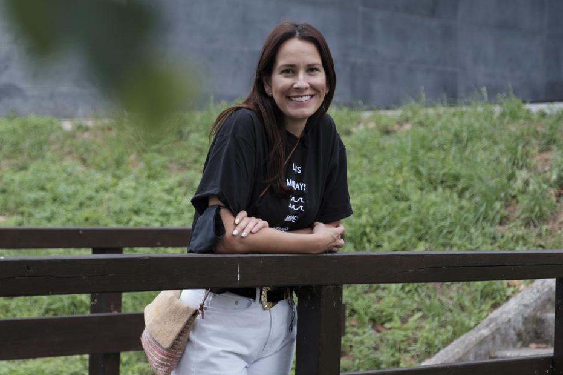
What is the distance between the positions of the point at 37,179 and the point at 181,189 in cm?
164

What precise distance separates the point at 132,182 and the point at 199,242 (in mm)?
10968

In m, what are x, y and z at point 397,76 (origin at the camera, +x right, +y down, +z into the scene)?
(1.53, -1.46, 24.83)

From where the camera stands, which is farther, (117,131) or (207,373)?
(207,373)

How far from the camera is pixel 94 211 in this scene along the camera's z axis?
14996mm

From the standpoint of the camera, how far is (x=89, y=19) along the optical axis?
4.05 ft

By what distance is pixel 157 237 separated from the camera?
30.6 feet

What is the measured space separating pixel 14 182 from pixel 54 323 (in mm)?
8512

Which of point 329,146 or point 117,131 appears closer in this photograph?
point 117,131

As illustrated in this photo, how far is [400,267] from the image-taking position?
5.37m

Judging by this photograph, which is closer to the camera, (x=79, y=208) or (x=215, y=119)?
(x=215, y=119)

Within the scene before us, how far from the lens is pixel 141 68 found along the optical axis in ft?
4.24

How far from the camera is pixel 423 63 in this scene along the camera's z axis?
2477 centimetres

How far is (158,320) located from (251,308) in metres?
0.26

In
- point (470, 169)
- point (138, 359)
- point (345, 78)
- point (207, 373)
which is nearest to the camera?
point (207, 373)

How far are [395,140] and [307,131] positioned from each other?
1077cm

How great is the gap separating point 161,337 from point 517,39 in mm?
13416

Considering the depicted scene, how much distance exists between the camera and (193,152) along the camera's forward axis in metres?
16.5

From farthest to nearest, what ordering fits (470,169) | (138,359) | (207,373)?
(470,169) > (138,359) > (207,373)

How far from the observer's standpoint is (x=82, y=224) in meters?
14.6

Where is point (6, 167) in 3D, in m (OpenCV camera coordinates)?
(-2.54, -0.18, 17.31)

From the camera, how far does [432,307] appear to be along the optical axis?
441 inches

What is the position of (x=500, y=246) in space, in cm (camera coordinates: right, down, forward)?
(143, 38, 1227)
